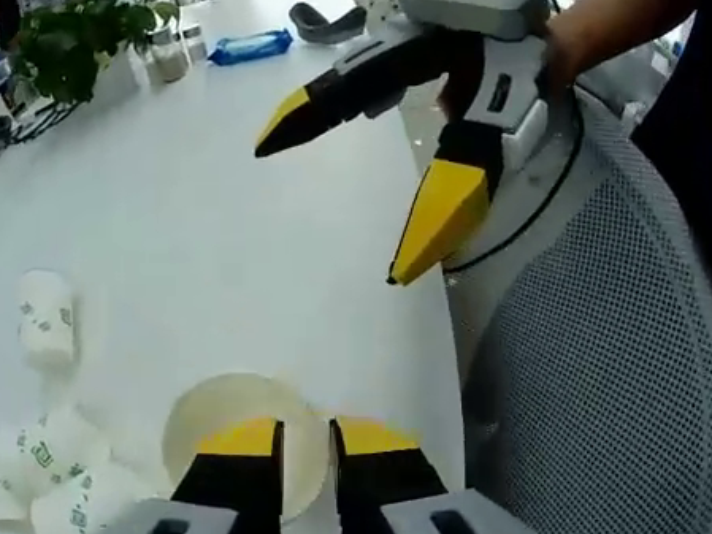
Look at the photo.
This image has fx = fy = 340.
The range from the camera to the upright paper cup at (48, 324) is 0.189 m.
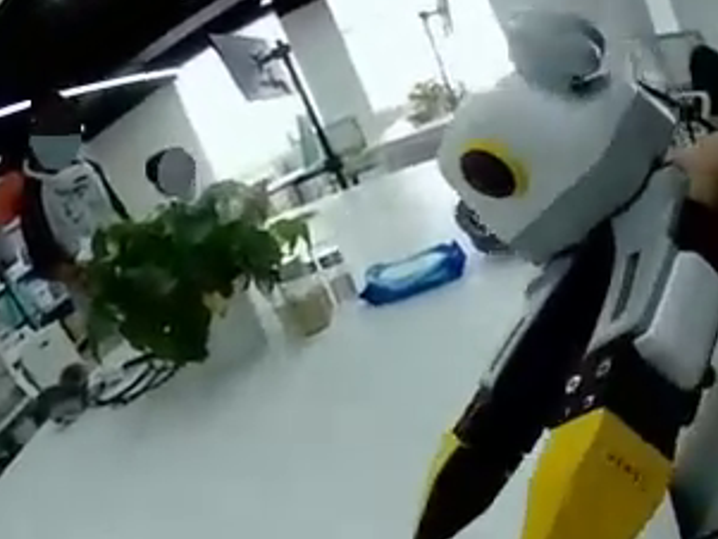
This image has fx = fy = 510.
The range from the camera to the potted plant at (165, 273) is 0.687 m.
